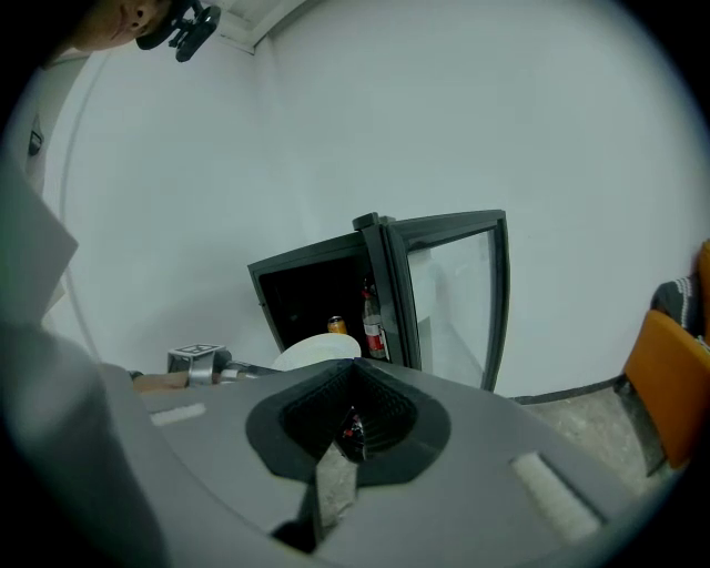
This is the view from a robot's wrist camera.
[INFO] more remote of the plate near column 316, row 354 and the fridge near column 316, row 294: the fridge
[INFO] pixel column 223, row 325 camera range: 534 mm
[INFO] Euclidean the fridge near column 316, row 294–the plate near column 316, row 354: 304 mm
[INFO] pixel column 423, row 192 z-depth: 529 mm
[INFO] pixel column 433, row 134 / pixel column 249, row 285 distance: 911 mm
